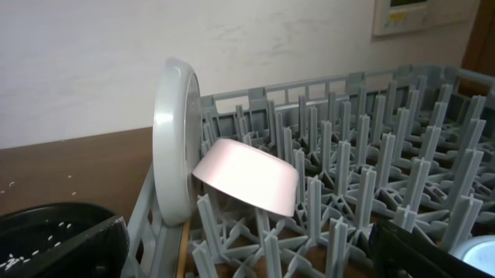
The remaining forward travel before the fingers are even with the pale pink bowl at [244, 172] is 129 millimetres.
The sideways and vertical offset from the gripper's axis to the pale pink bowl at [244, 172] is 1 millimetre to the left and 56 millimetres down.
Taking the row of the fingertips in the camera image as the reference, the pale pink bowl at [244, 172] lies above it.
